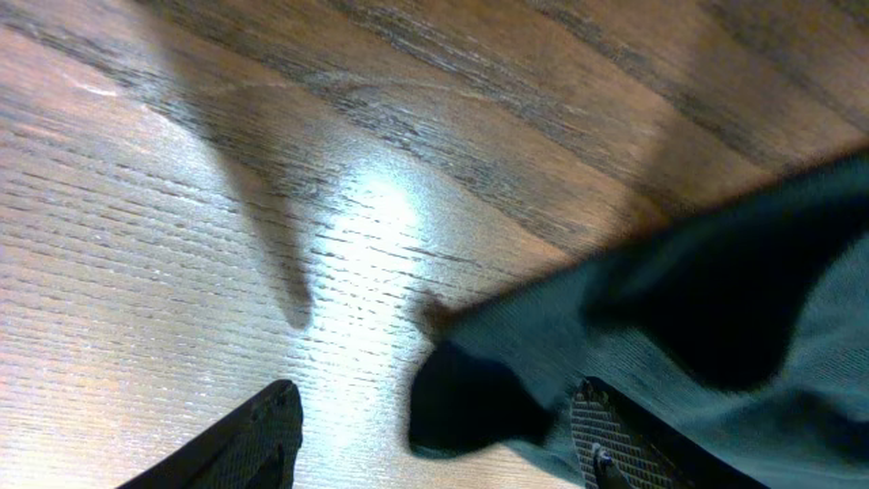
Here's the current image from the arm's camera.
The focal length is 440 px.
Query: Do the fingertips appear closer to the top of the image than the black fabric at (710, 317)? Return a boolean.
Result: False.
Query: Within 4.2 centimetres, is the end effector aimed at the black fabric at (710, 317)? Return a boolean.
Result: false
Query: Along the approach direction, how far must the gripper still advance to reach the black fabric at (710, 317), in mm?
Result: 15 millimetres more.
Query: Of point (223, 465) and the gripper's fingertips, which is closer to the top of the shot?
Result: The gripper's fingertips are closer to the top edge than point (223, 465).
